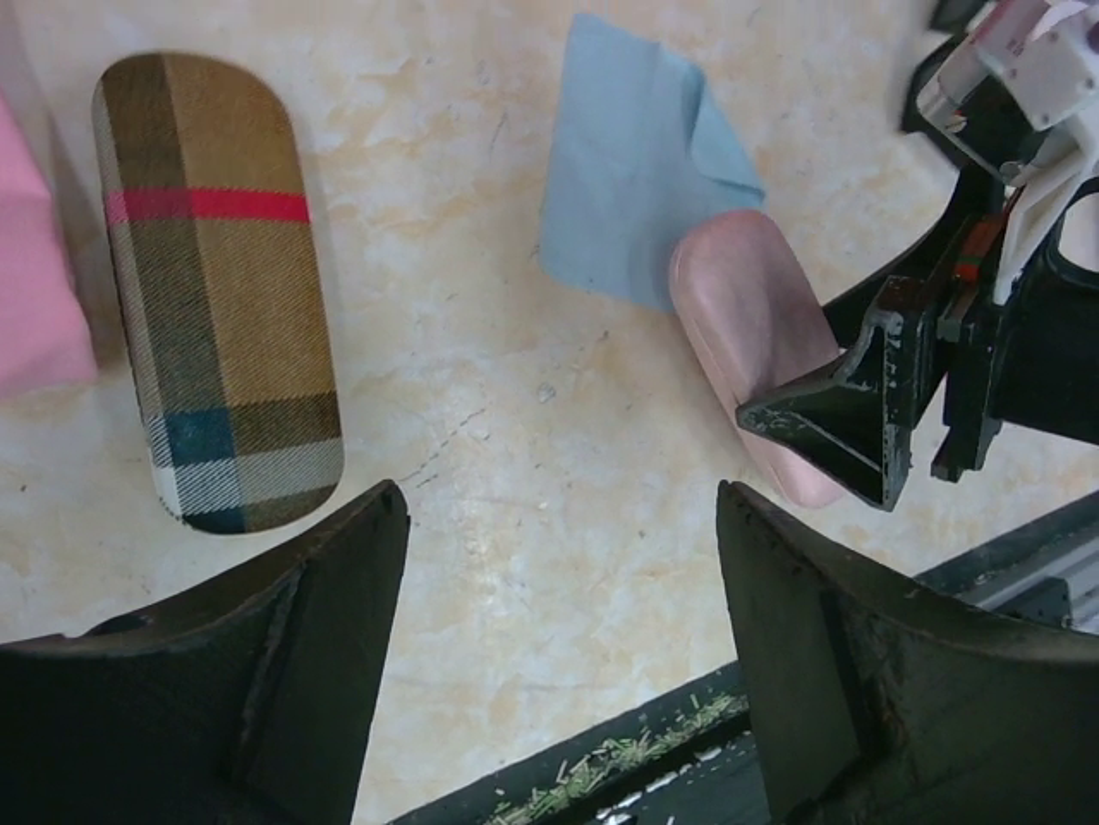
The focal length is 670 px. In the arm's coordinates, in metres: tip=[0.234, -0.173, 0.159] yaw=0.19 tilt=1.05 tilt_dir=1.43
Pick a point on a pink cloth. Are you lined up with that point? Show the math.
Pink cloth: at (43, 327)
Where the gripper would land if lowered vertically: (390, 488)
Error right in the picture ≈ -0.114 m
Error up in the picture ≈ 0.048 m
Picture right, in the arm's axes = (cos(yaw), sin(yaw)) = (cos(0.19), sin(0.19)) = (0.982, 0.189)
Picture up, in the arm's axes = (-sin(yaw), cos(yaw)) = (-0.189, 0.982)
Move = error right × picture right + error up × picture up = -0.114 × (0.982, 0.189) + 0.048 × (-0.189, 0.982) = (-0.121, 0.026) m
Target = tip + move = (0.234, -0.173) + (-0.121, 0.026) = (0.113, -0.147) m
Length of the move = √((-0.121)² + 0.026²) = 0.124 m
Lined up (within 0.02 m)? 0.124 ≥ 0.02, so no
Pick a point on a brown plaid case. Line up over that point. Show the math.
Brown plaid case: at (203, 193)
Where the gripper would land if lowered vertically: (390, 488)
Error right in the picture ≈ -0.074 m
Error up in the picture ≈ 0.094 m
Picture right, in the arm's axes = (cos(yaw), sin(yaw)) = (cos(0.19), sin(0.19)) = (0.982, 0.189)
Picture up, in the arm's axes = (-sin(yaw), cos(yaw)) = (-0.189, 0.982)
Move = error right × picture right + error up × picture up = -0.074 × (0.982, 0.189) + 0.094 × (-0.189, 0.982) = (-0.090, 0.078) m
Target = tip + move = (0.234, -0.173) + (-0.090, 0.078) = (0.144, -0.095) m
Length of the move = √((-0.090)² + 0.078²) = 0.119 m
Lined up before the move (within 0.02 m)? 0.119 ≥ 0.02, so no
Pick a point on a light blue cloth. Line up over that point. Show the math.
Light blue cloth: at (649, 162)
Where the gripper would land if lowered vertically: (390, 488)
Error right in the picture ≈ 0.129 m
Error up in the picture ≈ 0.166 m
Picture right, in the arm's axes = (cos(yaw), sin(yaw)) = (cos(0.19), sin(0.19)) = (0.982, 0.189)
Picture up, in the arm's axes = (-sin(yaw), cos(yaw)) = (-0.189, 0.982)
Move = error right × picture right + error up × picture up = 0.129 × (0.982, 0.189) + 0.166 × (-0.189, 0.982) = (0.095, 0.187) m
Target = tip + move = (0.234, -0.173) + (0.095, 0.187) = (0.329, 0.014) m
Length of the move = √(0.095² + 0.187²) = 0.210 m
Lined up before the move (within 0.02 m)? 0.210 ≥ 0.02, so no
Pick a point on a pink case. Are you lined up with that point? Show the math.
Pink case: at (752, 318)
Where the gripper would land if lowered vertically: (390, 488)
Error right in the picture ≈ 0.146 m
Error up in the picture ≈ 0.075 m
Picture right, in the arm's axes = (cos(yaw), sin(yaw)) = (cos(0.19), sin(0.19)) = (0.982, 0.189)
Picture up, in the arm's axes = (-sin(yaw), cos(yaw)) = (-0.189, 0.982)
Move = error right × picture right + error up × picture up = 0.146 × (0.982, 0.189) + 0.075 × (-0.189, 0.982) = (0.129, 0.101) m
Target = tip + move = (0.234, -0.173) + (0.129, 0.101) = (0.363, -0.072) m
Length of the move = √(0.129² + 0.101²) = 0.164 m
Lined up (within 0.02 m)? 0.164 ≥ 0.02, so no
